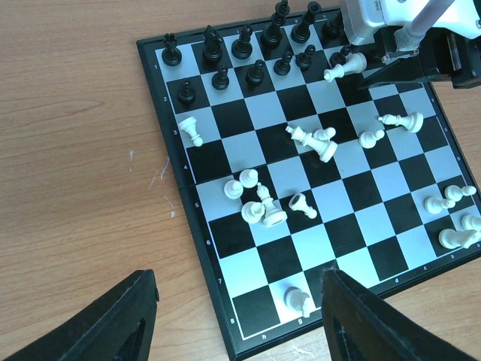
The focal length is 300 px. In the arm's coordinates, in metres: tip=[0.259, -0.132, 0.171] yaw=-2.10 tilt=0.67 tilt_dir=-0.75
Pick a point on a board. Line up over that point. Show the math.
Board: at (197, 242)
Where the gripper would land: (208, 263)
Gap right in the image ≈ -0.010 m
Gap up in the image ≈ 0.016 m
Image right, in the arm's axes = (cos(yaw), sin(yaw)) = (cos(-2.10), sin(-2.10)) = (-0.505, -0.863)
Image up, in the arm's axes = (-sin(yaw), cos(yaw)) = (0.863, -0.505)
Move = gap right · image right + gap up · image up = -0.010 · (-0.505, -0.863) + 0.016 · (0.863, -0.505) = (0.019, 0.001) m
Goal = tip + move = (0.259, -0.132) + (0.019, 0.001) = (0.278, -0.131) m
Length of the move = √(0.019² + 0.001²) = 0.019 m
Lined up to begin with (within 0.02 m)? 0.019 < 0.02, so yes
